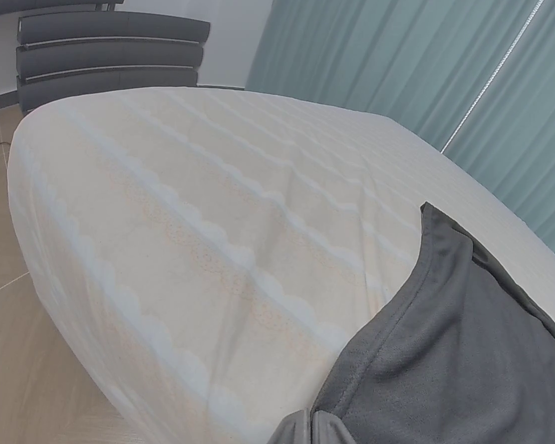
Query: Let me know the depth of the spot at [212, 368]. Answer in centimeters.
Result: 12.1 centimetres.
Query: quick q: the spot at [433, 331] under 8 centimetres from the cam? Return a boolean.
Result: False
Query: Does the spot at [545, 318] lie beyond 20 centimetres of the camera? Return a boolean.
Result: True
